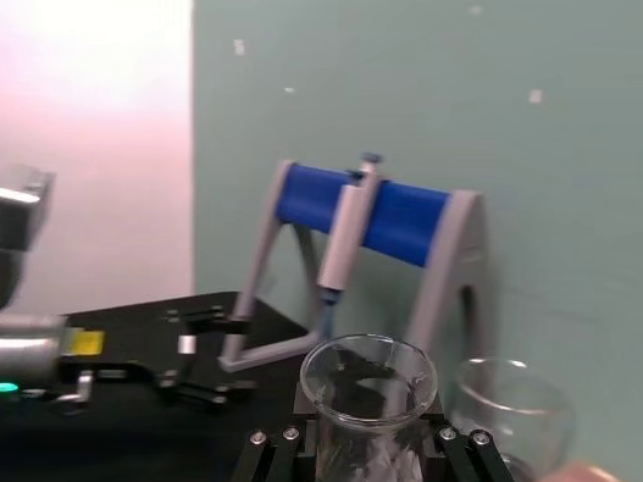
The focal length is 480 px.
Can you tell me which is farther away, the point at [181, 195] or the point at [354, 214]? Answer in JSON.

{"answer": "point at [181, 195]"}

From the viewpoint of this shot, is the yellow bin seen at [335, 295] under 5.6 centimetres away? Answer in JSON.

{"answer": null}

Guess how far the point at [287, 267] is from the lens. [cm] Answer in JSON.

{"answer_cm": 81.4}

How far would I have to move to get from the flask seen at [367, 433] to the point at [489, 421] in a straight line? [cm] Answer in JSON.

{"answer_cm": 27.7}

